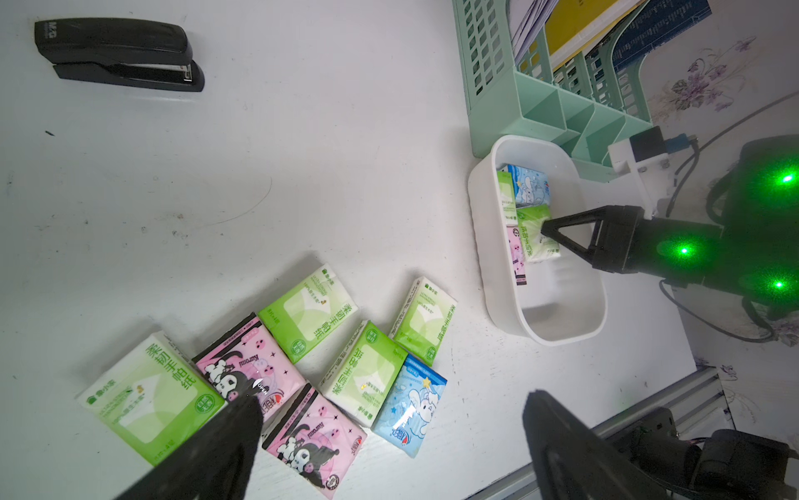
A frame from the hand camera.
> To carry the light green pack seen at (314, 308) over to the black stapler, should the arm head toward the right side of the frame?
no
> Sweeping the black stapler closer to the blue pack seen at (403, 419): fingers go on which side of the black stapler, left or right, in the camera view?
left
